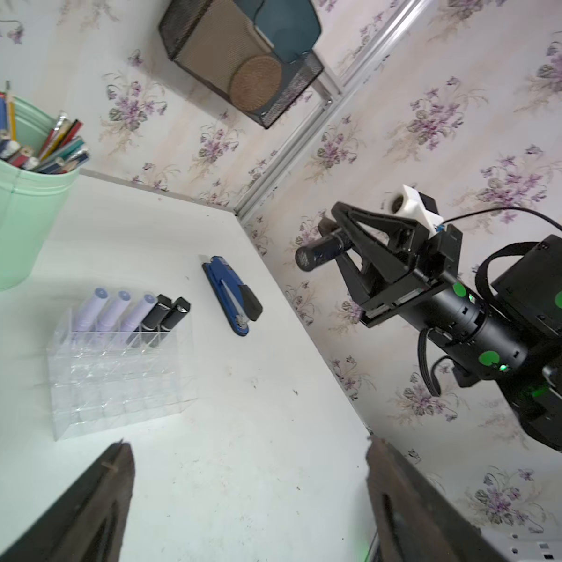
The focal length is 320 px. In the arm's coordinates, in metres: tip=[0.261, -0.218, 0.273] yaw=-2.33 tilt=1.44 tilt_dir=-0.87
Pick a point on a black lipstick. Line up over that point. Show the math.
Black lipstick: at (321, 251)
Going straight down, the gripper lands: below the picture
Error right in the picture ≈ 0.079 m
Error up in the picture ≈ 0.188 m
Picture right, in the arm's axes = (cos(yaw), sin(yaw)) = (cos(-2.33), sin(-2.33)) = (-0.688, -0.725)
Picture up, in the arm's axes = (-sin(yaw), cos(yaw)) = (0.725, -0.688)
Move = error right · picture right + error up · picture up = 0.079 · (-0.688, -0.725) + 0.188 · (0.725, -0.688) = (0.082, -0.187) m
Goal = tip + move = (0.261, -0.218) + (0.082, -0.187) = (0.343, -0.405) m
Length of the move = √(0.082² + (-0.187)²) = 0.204 m
Lined up to begin with (within 0.02 m)? 0.204 ≥ 0.02, so no
